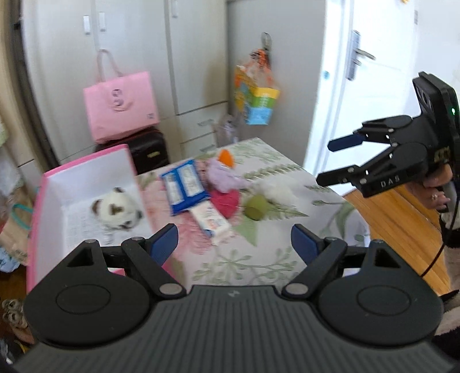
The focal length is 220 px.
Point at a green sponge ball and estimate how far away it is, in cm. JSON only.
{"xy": [256, 209], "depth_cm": 37.9}
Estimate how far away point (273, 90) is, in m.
0.848
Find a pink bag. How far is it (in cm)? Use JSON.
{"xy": [120, 105], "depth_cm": 81.0}
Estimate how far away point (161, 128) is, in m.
1.125
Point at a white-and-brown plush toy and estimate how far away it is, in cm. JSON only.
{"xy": [117, 210], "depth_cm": 32.5}
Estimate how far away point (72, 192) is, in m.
0.383
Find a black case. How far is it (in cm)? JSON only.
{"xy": [147, 144], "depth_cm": 88.9}
